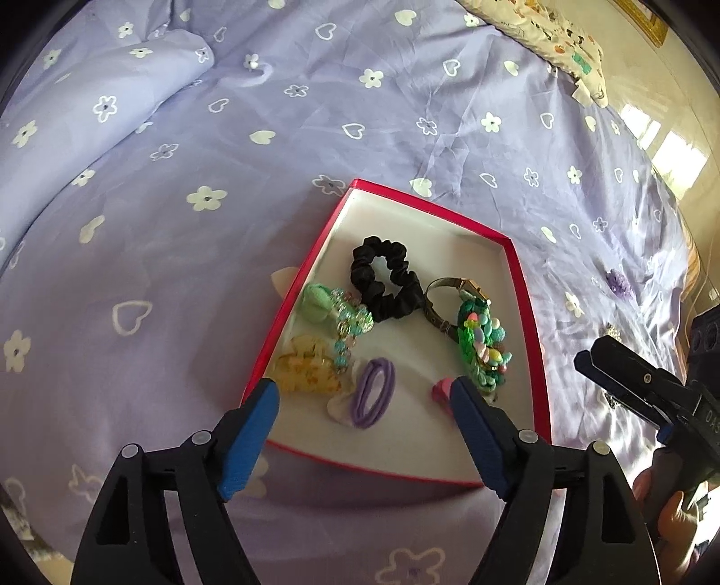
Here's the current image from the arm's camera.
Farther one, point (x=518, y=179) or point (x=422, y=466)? point (x=518, y=179)
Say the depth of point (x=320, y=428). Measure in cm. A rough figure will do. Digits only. 16
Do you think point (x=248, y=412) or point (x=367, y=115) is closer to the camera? point (x=248, y=412)
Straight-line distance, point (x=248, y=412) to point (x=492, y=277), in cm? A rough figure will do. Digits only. 30
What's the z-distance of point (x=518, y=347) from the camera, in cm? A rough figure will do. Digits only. 24
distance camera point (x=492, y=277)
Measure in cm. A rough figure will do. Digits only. 30
